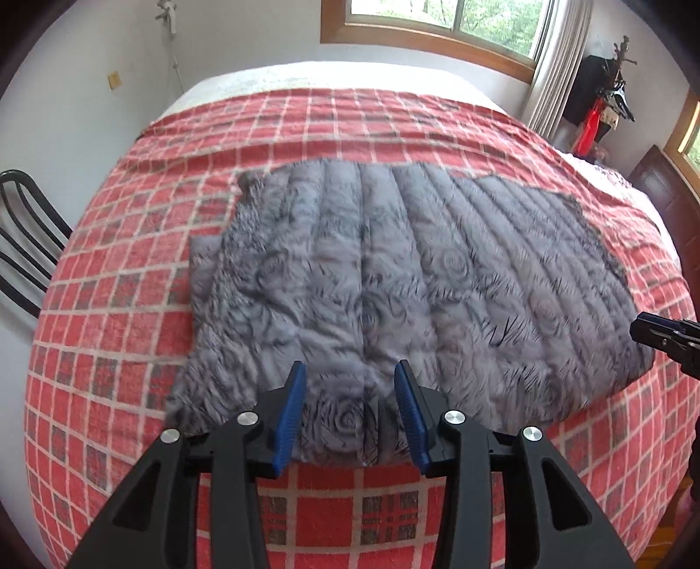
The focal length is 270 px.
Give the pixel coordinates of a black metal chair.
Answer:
[52,214]

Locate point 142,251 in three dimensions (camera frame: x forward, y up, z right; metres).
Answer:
(0.256, 0.059, -0.251)

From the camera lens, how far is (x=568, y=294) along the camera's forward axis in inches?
6.31

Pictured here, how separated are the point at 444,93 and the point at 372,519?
813 mm

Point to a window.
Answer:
(437, 22)

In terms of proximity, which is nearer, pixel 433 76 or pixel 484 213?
pixel 484 213

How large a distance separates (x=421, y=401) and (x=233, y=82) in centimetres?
91.4

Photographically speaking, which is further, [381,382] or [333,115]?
[333,115]

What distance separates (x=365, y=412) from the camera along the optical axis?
0.122 m

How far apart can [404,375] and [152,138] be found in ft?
2.231

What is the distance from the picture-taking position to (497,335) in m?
0.145

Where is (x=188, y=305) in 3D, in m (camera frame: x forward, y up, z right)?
(0.221, -0.006, -0.149)

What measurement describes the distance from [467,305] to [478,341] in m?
0.025

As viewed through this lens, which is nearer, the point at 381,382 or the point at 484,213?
the point at 381,382

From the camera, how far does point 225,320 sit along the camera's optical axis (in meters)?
0.152

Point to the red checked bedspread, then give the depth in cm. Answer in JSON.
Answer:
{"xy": [131, 306], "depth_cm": 22.2}

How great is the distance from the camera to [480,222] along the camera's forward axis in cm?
20.3

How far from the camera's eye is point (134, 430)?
164 mm

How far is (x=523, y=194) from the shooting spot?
247 millimetres

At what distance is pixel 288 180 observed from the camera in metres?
0.235
